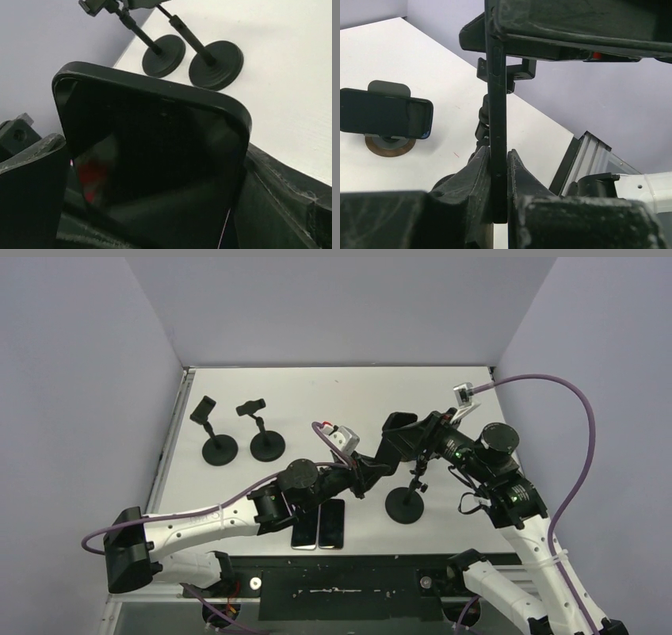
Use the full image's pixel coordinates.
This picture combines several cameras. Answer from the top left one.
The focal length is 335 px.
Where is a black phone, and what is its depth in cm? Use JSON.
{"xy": [153, 126], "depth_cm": 11.6}
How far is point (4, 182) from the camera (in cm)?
8.9
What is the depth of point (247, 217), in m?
0.123
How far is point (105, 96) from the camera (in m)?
0.115
